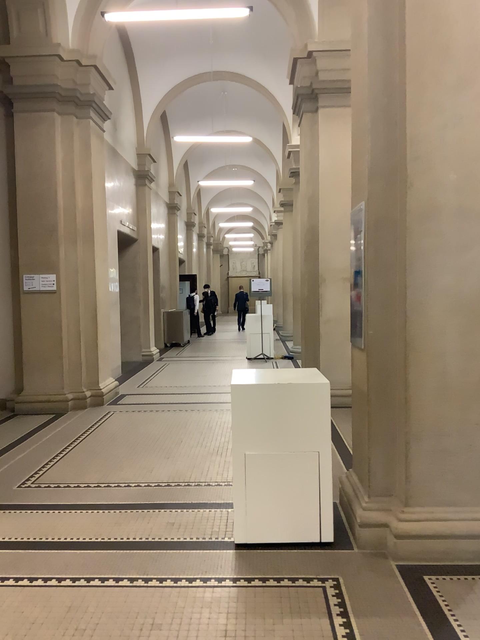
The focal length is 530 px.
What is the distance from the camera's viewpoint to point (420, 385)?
310 cm

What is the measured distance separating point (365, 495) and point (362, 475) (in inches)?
5.2

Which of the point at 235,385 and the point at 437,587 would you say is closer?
the point at 437,587

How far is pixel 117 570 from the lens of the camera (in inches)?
116

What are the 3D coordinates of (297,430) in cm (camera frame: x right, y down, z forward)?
(35, 70, 319)

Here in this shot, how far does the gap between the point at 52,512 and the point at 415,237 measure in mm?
3042

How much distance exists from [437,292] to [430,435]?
0.83 metres

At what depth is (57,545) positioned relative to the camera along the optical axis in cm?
325

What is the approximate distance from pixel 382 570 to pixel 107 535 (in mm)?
1683

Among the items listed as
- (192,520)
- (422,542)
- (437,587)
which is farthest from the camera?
(192,520)

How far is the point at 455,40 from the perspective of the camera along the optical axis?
2.96 metres

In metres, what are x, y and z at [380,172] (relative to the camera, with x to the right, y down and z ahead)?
(0.83, -0.83, 3.13)

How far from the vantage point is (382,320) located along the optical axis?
3229 mm

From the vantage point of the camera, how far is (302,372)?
3.34 m

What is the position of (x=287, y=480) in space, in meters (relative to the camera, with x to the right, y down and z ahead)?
(0.29, 1.00, 3.19)

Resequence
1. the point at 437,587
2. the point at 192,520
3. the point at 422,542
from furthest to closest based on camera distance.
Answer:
the point at 192,520
the point at 422,542
the point at 437,587

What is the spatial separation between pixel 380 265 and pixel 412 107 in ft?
2.96

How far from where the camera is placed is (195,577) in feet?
9.35

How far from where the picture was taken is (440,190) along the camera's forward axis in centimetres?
300

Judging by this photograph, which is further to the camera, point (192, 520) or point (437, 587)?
point (192, 520)

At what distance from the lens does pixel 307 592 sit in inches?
106

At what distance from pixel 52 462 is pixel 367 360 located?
120 inches
